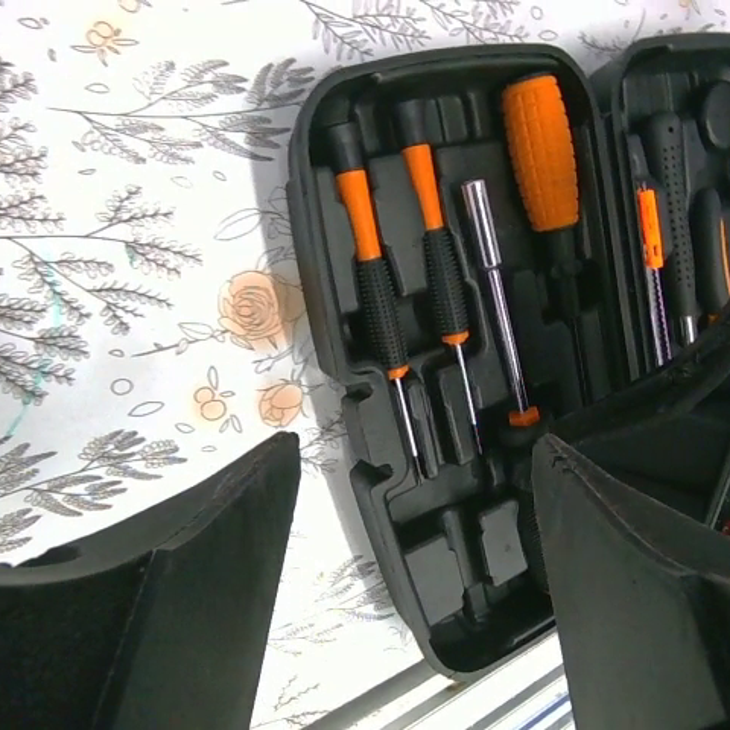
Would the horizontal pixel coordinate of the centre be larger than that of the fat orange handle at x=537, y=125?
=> No
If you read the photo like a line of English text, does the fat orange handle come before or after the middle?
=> After
